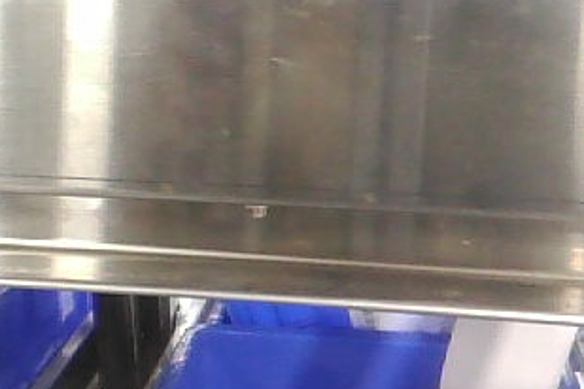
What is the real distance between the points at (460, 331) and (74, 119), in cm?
64.5
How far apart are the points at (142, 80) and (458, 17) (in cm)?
8.8
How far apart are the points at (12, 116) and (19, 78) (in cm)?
1.1
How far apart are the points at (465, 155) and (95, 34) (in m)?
0.108
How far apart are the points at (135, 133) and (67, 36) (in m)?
0.033
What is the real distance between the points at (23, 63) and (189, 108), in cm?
4.9
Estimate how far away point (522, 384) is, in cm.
80.6
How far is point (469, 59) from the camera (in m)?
0.247
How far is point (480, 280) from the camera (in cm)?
29.3
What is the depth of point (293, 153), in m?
0.261
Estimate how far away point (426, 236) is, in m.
0.293
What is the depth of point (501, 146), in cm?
25.1
